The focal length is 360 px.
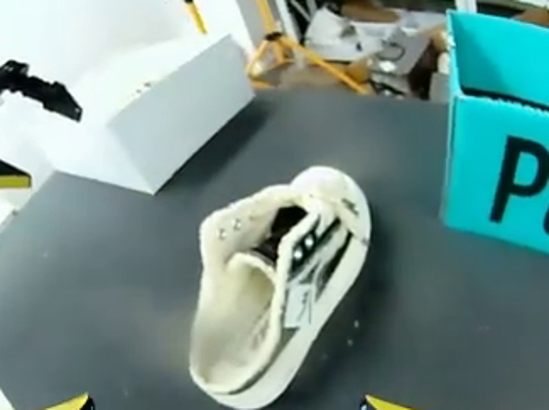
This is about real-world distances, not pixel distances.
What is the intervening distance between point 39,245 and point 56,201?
12.1 centimetres

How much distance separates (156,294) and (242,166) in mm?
224

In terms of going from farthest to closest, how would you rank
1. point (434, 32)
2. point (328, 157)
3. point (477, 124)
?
point (434, 32) > point (328, 157) > point (477, 124)

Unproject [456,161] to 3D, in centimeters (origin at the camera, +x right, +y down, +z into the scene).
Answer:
(16.5, -4.7, 29.4)

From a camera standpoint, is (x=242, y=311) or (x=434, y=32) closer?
(x=242, y=311)

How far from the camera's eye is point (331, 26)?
2.341 m

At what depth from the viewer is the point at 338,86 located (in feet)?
6.984

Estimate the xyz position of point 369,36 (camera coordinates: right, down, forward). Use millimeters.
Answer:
(631, -1125, 2103)

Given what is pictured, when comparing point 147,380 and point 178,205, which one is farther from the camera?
point 178,205

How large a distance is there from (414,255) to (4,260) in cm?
68.3

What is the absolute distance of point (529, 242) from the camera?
30.1cm

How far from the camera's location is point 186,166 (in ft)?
1.818

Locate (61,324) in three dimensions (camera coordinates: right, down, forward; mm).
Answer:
(-273, 145, 380)

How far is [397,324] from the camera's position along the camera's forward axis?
0.947ft

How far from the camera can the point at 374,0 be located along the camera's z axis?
2.119 meters

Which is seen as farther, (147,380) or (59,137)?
(59,137)

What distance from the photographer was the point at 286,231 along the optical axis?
323 millimetres

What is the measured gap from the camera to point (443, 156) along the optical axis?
0.432 metres

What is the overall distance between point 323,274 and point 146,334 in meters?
0.199

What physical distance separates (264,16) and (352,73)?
695 millimetres

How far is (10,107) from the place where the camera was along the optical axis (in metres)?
1.244

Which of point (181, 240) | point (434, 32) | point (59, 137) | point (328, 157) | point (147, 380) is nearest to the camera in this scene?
point (147, 380)

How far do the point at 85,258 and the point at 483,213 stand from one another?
1.667 feet
